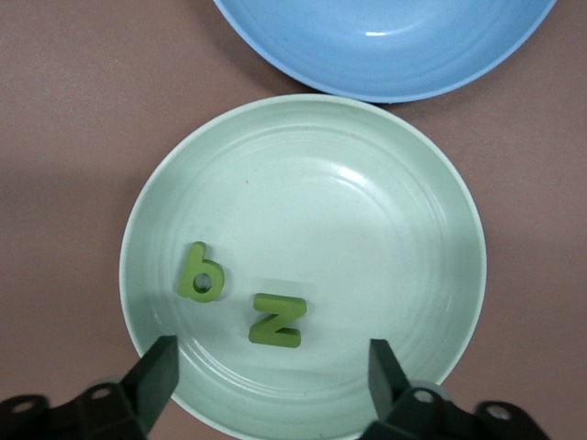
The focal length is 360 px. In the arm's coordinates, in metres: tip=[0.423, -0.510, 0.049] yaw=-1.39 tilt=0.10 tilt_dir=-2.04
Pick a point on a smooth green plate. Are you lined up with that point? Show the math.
Smooth green plate: at (323, 202)
Going straight down, the gripper lands at: (272, 319)
Gap right in the image ≈ 0.032 m
Gap up in the image ≈ 0.067 m
Image right, in the arm's axes = (cos(yaw), sin(yaw)) = (cos(-1.39), sin(-1.39)) = (0.180, -0.984)
Image up, in the arm's axes = (-sin(yaw), cos(yaw)) = (0.984, 0.180)
Move = gap right × image right + gap up × image up = 0.032 × (0.180, -0.984) + 0.067 × (0.984, 0.180) = (0.072, -0.019) m
Goal = tip + move = (0.423, -0.510) + (0.072, -0.019) = (0.495, -0.529) m
Distance to move = √(0.072² + (-0.019)²) = 0.074 m
Lined up (within 0.02 m)? 0.074 ≥ 0.02, so no
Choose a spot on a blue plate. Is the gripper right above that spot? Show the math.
Blue plate: at (373, 50)
Going straight down, the gripper lands at: (272, 319)
Gap right in the image ≈ 0.060 m
Gap up in the image ≈ 0.151 m
Image right, in the arm's axes = (cos(yaw), sin(yaw)) = (cos(-1.39), sin(-1.39)) = (0.180, -0.984)
Image up, in the arm's axes = (-sin(yaw), cos(yaw)) = (0.984, 0.180)
Move = gap right × image right + gap up × image up = 0.060 × (0.180, -0.984) + 0.151 × (0.984, 0.180) = (0.159, -0.032) m
Goal = tip + move = (0.423, -0.510) + (0.159, -0.032) = (0.582, -0.542) m
Distance to move = √(0.159² + (-0.032)²) = 0.162 m
Lined up (within 0.02 m)? 0.162 ≥ 0.02, so no
